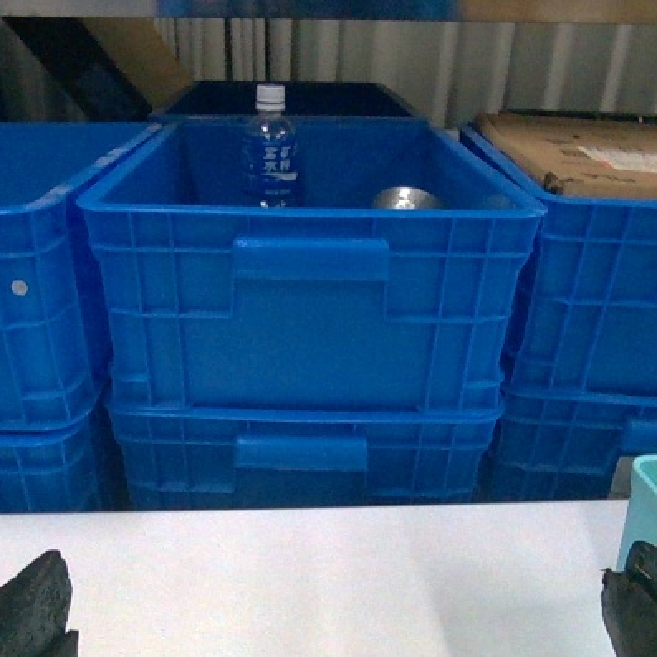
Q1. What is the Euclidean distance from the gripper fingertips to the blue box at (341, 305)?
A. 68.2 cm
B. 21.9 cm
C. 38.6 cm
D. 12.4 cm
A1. C. 38.6 cm

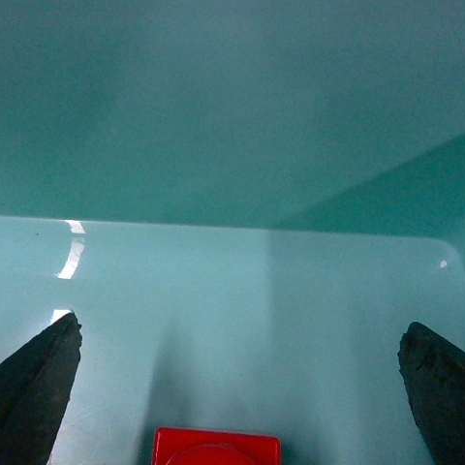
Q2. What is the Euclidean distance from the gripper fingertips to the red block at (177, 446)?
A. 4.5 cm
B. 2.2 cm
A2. A. 4.5 cm

